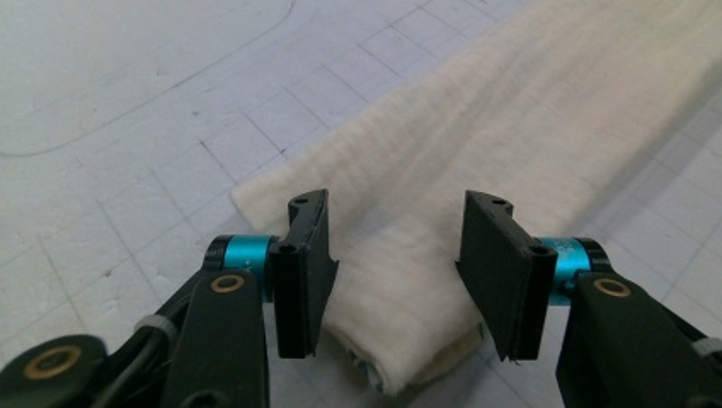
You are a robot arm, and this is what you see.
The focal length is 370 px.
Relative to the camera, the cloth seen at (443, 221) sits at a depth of 10.5 cm.
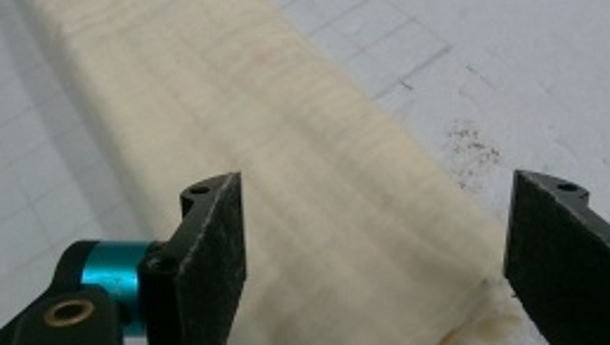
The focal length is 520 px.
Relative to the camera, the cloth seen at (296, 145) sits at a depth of 15.1 cm.
